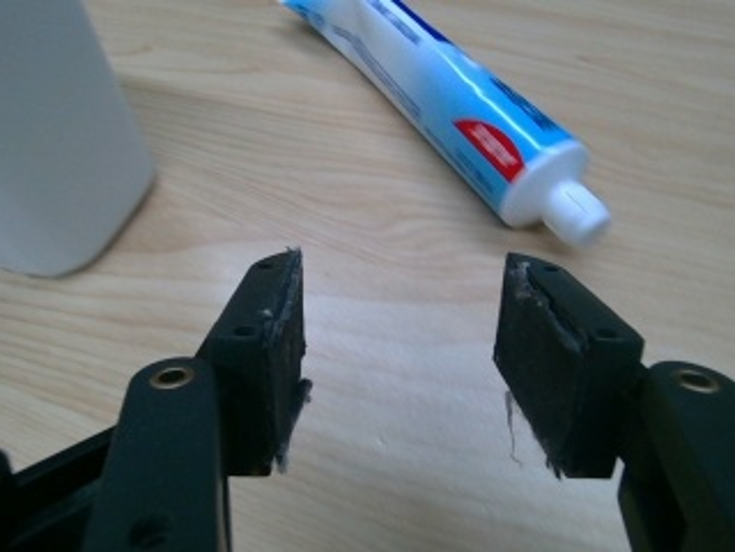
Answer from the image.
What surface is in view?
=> Light wood-grain surface
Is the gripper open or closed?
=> The gripper is open.
Between pixel [83, 157] and pixel [178, 226], which is further from where the shot was taken?
=> pixel [178, 226]
Give me the range from the camera to pixel [568, 178]. No need to be exact. Say it as you would aloud.
=> one hundred seventy-three millimetres
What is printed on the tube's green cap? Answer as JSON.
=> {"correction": "The tube's cap is white, not green, and no print is visible on it."}
